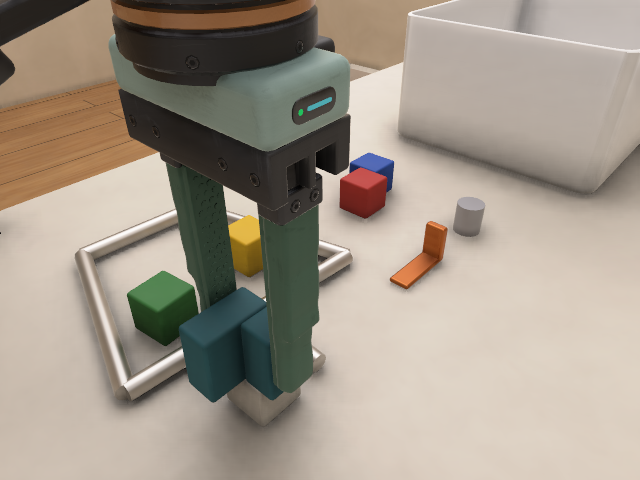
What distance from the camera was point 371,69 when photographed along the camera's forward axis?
124.44 inches

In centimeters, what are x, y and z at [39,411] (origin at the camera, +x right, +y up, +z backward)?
(-15.2, -9.3, -28.4)

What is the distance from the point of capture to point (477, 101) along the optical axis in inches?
20.06

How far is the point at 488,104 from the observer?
0.503m

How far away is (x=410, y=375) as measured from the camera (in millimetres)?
306

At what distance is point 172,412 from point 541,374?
0.694 ft

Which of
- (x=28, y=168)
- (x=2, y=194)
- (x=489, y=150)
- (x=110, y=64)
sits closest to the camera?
(x=489, y=150)

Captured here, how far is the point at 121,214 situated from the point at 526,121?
14.78 inches

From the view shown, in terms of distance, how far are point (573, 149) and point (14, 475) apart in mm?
473

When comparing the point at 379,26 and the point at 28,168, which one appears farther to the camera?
the point at 379,26

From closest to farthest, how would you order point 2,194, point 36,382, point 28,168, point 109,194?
point 36,382 < point 109,194 < point 2,194 < point 28,168

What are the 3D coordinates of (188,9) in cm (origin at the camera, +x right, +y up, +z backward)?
(-3.5, 6.1, -13.8)

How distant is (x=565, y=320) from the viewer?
1.131 ft

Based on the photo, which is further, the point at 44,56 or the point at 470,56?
the point at 44,56

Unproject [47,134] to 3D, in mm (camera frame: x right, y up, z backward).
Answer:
(-1331, 515, -2555)

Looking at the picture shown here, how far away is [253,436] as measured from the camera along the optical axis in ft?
0.891

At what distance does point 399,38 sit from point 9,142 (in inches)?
82.68

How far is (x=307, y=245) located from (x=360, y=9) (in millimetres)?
3186

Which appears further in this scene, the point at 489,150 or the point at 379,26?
the point at 379,26

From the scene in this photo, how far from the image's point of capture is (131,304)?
0.322 meters

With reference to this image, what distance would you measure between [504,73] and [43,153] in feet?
7.819

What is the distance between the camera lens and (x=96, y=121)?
2696 millimetres

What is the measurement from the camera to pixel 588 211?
46.0 centimetres
